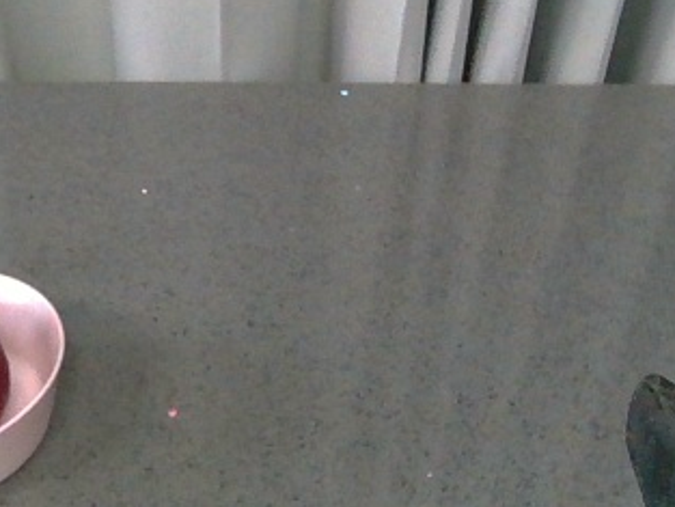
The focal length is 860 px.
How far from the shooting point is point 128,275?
1.615 feet

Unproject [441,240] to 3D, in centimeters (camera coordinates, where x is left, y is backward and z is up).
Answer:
(-6.2, -54.8, 0.9)

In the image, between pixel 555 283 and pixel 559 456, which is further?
pixel 555 283

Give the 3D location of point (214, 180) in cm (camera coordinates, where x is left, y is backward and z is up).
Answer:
(8.5, -58.8, 5.1)

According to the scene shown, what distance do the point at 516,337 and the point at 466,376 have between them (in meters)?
0.04

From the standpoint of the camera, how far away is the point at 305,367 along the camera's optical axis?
0.44m

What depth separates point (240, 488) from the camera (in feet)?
1.24

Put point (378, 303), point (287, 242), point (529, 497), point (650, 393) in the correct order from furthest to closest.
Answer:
point (287, 242) → point (378, 303) → point (529, 497) → point (650, 393)

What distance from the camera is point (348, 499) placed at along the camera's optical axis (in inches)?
14.95

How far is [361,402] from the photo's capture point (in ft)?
1.41

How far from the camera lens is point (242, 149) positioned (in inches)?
24.69

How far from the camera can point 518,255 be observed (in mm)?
540

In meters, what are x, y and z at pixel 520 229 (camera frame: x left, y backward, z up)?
(-0.113, -0.565, 0.016)

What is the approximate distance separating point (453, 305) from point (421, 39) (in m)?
0.28

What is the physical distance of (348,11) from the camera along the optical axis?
0.69 meters

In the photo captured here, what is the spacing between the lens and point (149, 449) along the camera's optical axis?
1.273 feet

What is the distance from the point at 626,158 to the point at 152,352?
1.283ft

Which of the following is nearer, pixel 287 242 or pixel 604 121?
pixel 287 242

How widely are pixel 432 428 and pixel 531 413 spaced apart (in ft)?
0.17

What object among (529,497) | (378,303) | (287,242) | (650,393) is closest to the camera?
(650,393)

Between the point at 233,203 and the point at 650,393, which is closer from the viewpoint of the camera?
the point at 650,393

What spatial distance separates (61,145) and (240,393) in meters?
0.29

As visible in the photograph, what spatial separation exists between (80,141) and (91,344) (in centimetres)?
22.9
